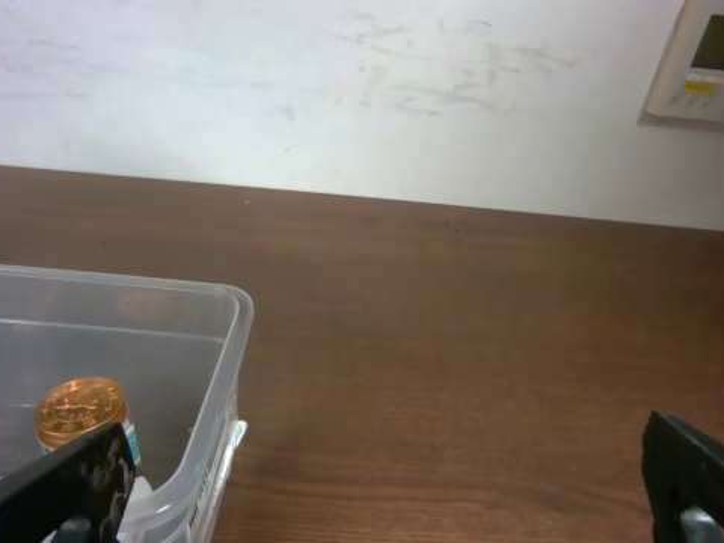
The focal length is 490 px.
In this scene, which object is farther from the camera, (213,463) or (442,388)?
(442,388)

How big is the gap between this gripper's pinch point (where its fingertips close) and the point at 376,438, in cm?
22.7

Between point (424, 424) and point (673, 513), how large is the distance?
0.251 m

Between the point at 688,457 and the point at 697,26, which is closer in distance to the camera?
the point at 688,457

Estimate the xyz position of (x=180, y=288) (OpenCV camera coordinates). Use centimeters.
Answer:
(-9.5, 0.9, 25.7)

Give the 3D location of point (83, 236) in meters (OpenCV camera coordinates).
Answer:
(-0.274, -0.035, 0.482)

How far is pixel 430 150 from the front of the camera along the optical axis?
593mm

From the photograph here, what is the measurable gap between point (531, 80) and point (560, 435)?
399 mm

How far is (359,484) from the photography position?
0.281 meters

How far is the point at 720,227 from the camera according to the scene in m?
0.643

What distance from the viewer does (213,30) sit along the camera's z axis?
52.6 centimetres

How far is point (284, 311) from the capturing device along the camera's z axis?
412mm

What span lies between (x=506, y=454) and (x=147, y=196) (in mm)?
473

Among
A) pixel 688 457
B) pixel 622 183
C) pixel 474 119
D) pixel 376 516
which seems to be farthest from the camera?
pixel 622 183

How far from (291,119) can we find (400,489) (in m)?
0.436

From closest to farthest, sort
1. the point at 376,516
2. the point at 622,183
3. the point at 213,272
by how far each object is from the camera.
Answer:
the point at 376,516
the point at 213,272
the point at 622,183

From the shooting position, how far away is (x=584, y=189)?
0.616 meters

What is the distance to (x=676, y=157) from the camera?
59.3 cm

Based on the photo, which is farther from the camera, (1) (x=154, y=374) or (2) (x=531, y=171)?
(2) (x=531, y=171)

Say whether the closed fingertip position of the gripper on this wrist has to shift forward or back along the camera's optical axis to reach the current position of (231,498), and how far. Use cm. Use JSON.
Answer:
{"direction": "forward", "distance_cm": 17.2}

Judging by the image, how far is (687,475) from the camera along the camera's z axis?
0.252 feet

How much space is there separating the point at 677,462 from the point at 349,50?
0.537 metres

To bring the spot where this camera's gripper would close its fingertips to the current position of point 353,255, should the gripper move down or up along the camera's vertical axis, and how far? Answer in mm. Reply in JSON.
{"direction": "up", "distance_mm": 51}

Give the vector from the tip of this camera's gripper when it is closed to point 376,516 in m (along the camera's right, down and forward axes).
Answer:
(0.007, 0.099, 0.171)

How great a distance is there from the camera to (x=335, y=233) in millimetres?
536

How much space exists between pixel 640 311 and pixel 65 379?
478 millimetres

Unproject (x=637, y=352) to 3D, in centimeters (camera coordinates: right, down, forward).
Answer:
(23.4, 6.8, 41.1)
